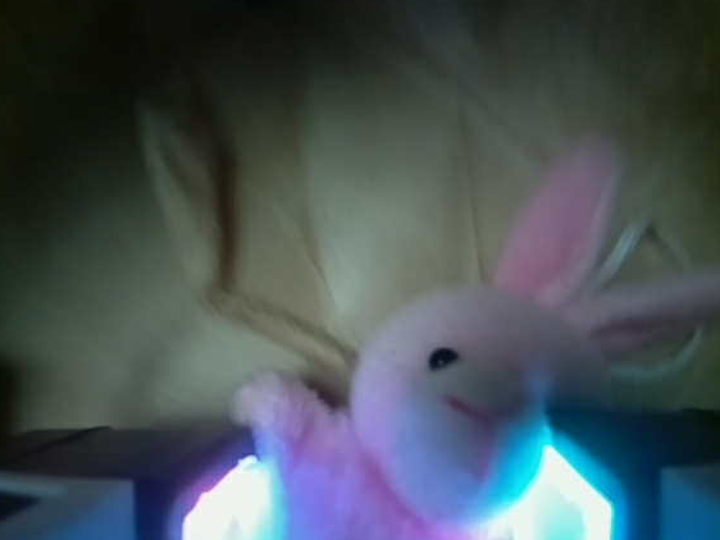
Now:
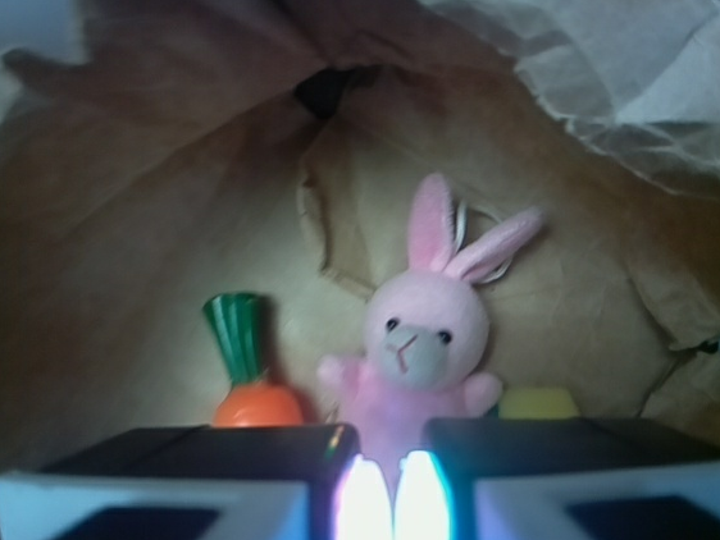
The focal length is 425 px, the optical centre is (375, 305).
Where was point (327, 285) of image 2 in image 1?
[236, 324]
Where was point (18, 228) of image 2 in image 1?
out of view
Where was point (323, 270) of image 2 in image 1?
[213, 295]
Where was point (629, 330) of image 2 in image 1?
out of view
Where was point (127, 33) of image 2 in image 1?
out of view
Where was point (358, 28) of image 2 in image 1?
out of view
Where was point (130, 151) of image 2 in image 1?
out of view
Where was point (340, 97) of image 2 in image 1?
out of view
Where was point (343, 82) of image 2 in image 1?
out of view
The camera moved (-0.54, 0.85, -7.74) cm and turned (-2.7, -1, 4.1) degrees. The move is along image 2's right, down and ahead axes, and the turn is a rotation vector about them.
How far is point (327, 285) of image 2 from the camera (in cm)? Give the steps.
Same point in image 1: (236, 324)
Lens distortion: small
Corrected for the turn = (236, 324) rotated by (2.7, 1, -4.1) degrees = (245, 313)
Parallax in x = 245 - 327 = -82 px
Pixels from centre = 245 - 375 = -130 px
Depth = (focal length × move right - pixels from centre × move ahead) / parallax = (425 × (-0.54) - (-130) × (-7.74)) / (-82) = (-229.5 - 1006.2) / (-82) = -1235.7 / (-82) = 15.1 cm
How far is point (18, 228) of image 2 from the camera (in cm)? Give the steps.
Same point in image 1: out of view, so can't triangulate
Depth by eye ≈ 9.3 cm
